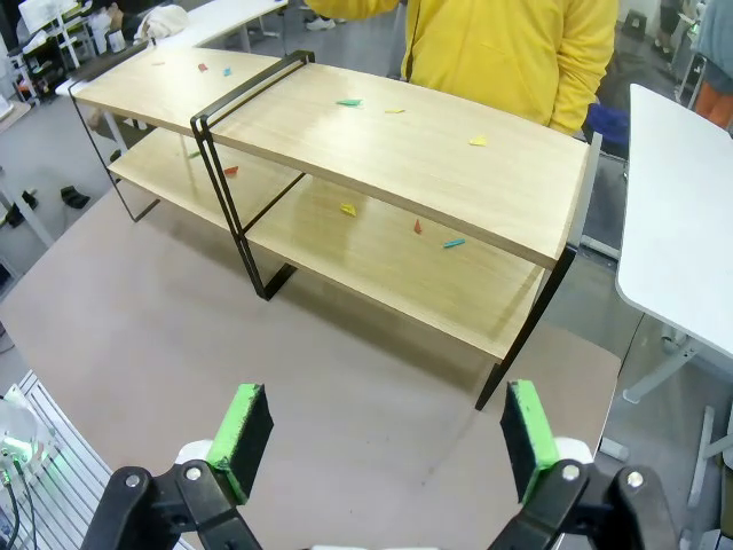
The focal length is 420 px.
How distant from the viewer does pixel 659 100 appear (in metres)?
1.171

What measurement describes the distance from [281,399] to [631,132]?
1222 millimetres

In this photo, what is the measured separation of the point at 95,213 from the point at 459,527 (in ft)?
3.171

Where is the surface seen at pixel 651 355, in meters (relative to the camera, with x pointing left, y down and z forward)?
(-1.142, 0.267, 1.350)

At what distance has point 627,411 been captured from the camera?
1.286 metres

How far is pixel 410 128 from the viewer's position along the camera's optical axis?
1.311ft

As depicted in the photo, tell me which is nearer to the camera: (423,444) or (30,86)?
(423,444)

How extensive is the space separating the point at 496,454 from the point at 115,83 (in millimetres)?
826

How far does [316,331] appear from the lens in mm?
664

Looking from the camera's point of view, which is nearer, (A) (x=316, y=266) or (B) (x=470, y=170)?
(B) (x=470, y=170)

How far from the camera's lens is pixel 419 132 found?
39.5cm

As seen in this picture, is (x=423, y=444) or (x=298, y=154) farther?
(x=423, y=444)

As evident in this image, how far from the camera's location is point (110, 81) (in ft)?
1.880

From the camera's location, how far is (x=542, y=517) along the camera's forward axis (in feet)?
0.245

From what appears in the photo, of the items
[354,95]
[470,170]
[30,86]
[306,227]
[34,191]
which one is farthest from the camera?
[30,86]

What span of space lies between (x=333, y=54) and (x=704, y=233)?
9.071 ft

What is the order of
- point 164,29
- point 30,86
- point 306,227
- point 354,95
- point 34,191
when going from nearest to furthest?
point 354,95, point 306,227, point 164,29, point 34,191, point 30,86

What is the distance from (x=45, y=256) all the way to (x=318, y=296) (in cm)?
67.8

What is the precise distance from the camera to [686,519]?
96.4cm

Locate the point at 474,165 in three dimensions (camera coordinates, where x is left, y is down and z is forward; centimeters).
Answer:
(-10.5, -11.2, 36.2)

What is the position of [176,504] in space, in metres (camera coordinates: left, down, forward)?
(0.043, 0.051, 0.082)

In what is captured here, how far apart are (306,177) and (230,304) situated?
24.7 centimetres

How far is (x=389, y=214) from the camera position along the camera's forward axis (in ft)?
1.880
